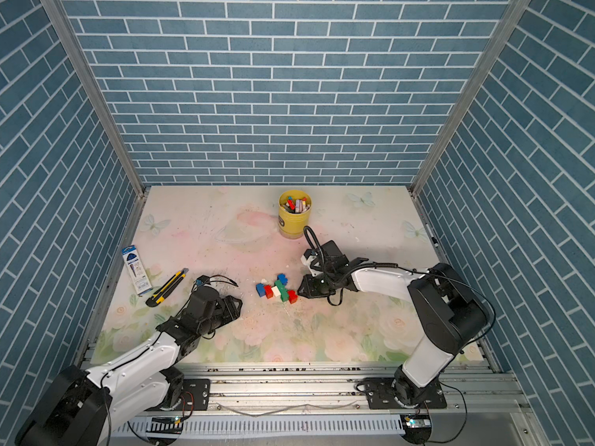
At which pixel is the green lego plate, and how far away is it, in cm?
(283, 290), 90.9 cm
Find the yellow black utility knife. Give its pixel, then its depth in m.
(158, 297), 0.905 m
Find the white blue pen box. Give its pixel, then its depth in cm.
(138, 275), 95.9 cm
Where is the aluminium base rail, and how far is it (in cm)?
(248, 399), 74.7 cm
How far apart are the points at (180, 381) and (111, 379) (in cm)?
25.0
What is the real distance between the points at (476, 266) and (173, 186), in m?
1.162
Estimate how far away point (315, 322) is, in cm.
87.8
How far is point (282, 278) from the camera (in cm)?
94.6
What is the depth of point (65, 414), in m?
0.443
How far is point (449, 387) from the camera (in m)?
0.686
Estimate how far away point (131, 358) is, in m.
0.515
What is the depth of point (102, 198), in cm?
99.0
